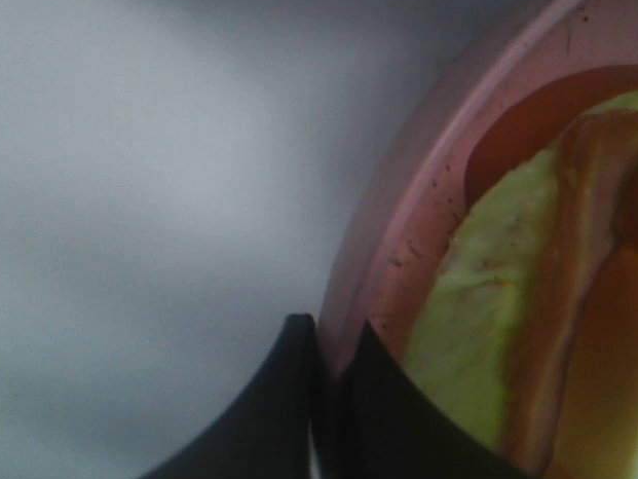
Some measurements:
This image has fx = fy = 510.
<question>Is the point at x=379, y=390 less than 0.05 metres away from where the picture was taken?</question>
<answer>no</answer>
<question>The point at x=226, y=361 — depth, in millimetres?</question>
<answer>237 millimetres</answer>
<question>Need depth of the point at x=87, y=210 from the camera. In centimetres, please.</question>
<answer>20.0 centimetres</answer>
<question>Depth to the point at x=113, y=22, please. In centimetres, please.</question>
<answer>18.7 centimetres</answer>
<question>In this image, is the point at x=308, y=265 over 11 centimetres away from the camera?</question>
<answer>yes</answer>
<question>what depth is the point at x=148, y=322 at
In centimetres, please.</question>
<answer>22.0 centimetres</answer>
